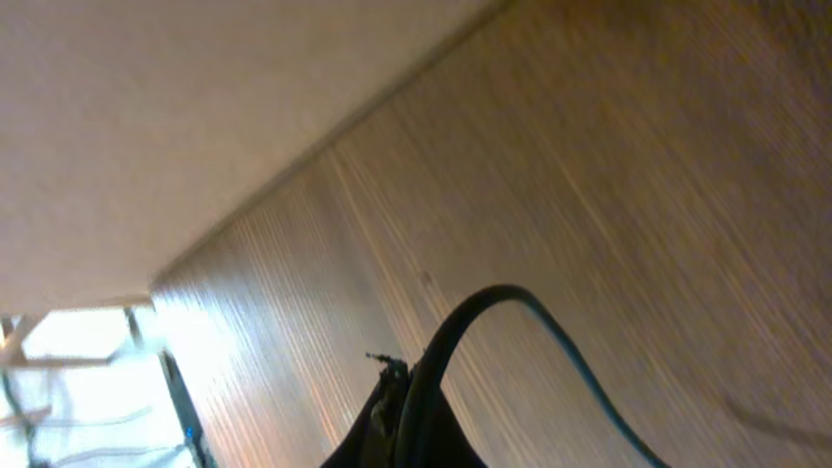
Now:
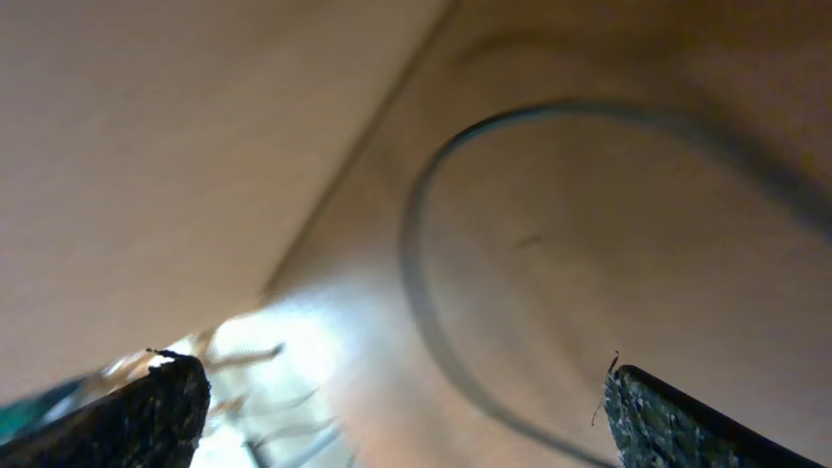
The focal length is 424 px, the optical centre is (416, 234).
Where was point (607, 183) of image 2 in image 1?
[479, 249]
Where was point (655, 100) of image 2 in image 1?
[520, 198]
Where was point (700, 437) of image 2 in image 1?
on the gripper
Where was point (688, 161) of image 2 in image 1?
[533, 245]
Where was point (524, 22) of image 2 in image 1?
[443, 118]
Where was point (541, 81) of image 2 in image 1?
[447, 163]
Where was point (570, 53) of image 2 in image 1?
[470, 150]
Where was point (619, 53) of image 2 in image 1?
[503, 160]
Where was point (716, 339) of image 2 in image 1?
[532, 375]
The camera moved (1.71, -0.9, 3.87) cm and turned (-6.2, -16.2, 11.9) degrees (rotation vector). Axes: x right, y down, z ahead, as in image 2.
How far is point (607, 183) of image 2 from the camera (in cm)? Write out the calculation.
Match in image 1: (479, 249)
Lens distortion: small
Corrected for the turn = (479, 249) rotated by (6.2, 16.2, -11.9) degrees = (607, 175)
Shift in y = 175 - 183 = -8 px, too small to triangulate
Estimated depth ~ 16.3 cm
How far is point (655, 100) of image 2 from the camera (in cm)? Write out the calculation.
Match in image 1: (520, 198)
Lens distortion: small
Corrected for the turn = (520, 198) rotated by (6.2, 16.2, -11.9) degrees = (647, 107)
Shift in x = 647 - 655 = -8 px, too small to triangulate
Estimated depth ~ 14.9 cm
